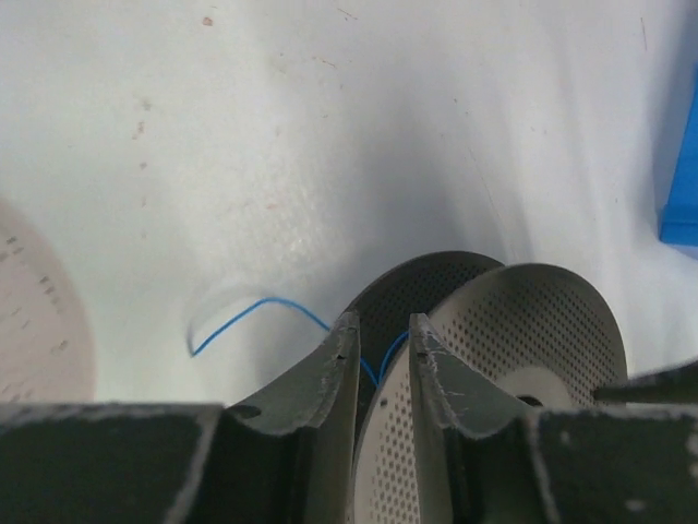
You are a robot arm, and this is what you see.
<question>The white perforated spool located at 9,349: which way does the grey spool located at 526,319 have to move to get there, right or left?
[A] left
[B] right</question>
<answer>A</answer>
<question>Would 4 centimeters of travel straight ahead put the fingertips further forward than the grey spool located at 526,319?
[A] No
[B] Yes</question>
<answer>A</answer>
